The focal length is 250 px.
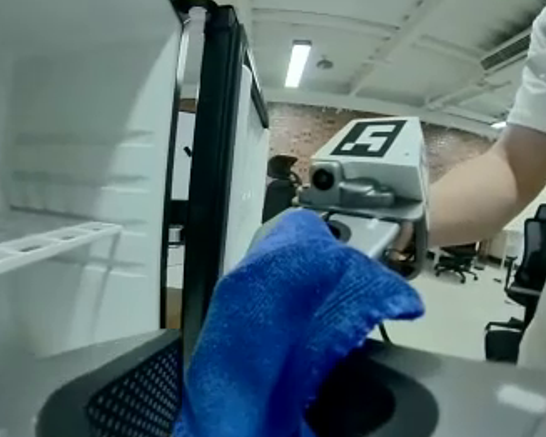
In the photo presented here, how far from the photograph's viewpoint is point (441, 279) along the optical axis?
3.35 metres

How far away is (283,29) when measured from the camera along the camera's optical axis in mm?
2401

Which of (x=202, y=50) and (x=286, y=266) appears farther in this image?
(x=202, y=50)

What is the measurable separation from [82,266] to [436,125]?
16.401 feet

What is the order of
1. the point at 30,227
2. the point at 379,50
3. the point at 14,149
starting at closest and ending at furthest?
1. the point at 30,227
2. the point at 14,149
3. the point at 379,50

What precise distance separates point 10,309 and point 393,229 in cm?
41.0

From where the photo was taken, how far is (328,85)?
3.61 m

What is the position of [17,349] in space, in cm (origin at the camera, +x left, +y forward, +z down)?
(31.9, 20.7, 18.0)

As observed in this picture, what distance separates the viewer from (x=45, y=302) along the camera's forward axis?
21.0cm

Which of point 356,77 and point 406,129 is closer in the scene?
point 406,129

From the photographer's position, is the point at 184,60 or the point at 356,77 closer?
the point at 184,60

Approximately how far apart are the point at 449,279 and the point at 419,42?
3092mm

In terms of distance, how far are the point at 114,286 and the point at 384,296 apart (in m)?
0.23

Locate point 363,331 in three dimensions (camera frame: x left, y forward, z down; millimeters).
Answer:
(-30, 78, 36)

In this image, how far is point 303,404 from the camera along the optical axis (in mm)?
81

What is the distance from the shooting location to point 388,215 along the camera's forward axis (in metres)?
0.16

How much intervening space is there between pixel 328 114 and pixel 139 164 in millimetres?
3907

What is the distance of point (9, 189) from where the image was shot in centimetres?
18.7

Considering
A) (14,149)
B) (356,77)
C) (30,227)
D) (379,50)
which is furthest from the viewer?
(356,77)

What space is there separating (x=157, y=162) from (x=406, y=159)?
193 millimetres

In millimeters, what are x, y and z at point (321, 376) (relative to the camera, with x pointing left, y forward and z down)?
(-18, 80, 54)

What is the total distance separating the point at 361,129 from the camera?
0.21 meters

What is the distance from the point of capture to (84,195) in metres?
0.20
